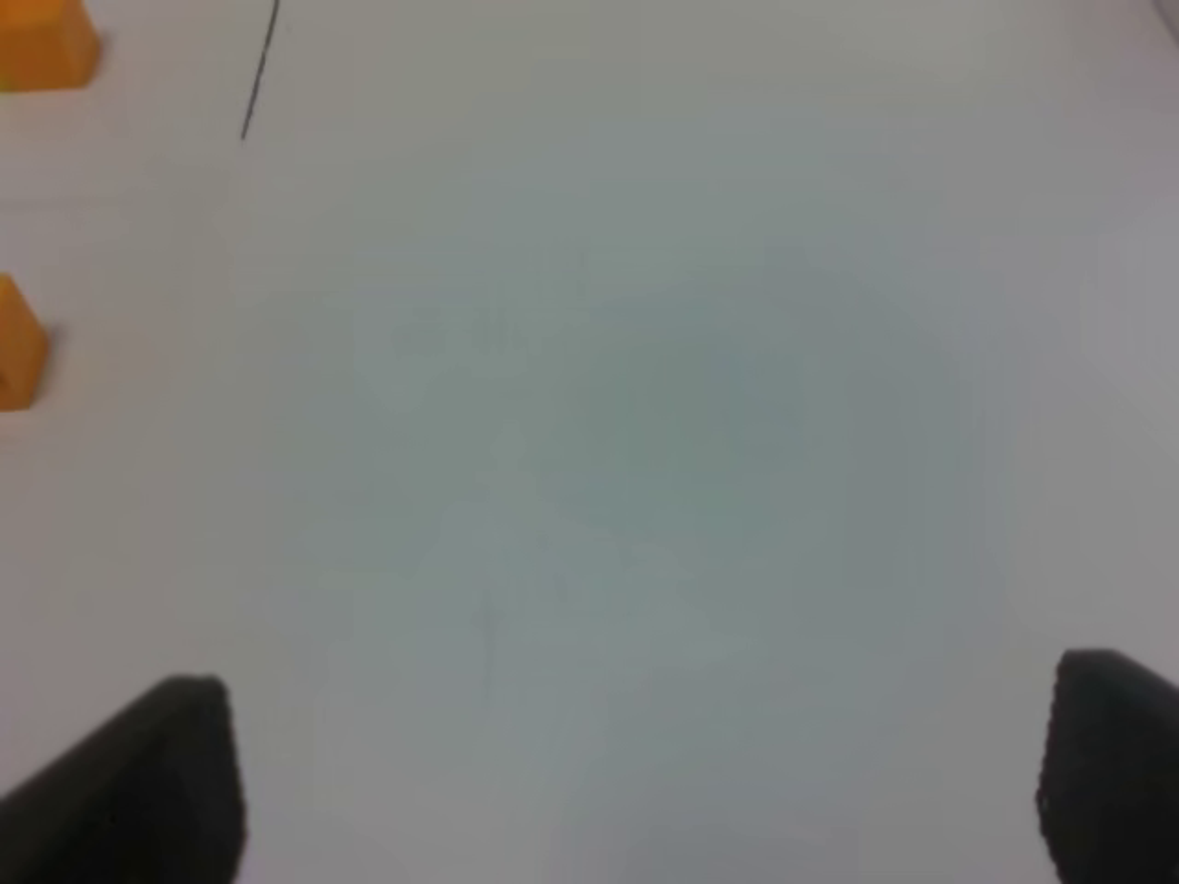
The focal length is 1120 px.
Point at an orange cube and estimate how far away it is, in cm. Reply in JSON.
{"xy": [23, 336], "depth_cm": 45.4}
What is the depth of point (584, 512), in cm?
42.1
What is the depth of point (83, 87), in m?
0.583
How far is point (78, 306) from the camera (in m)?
0.485
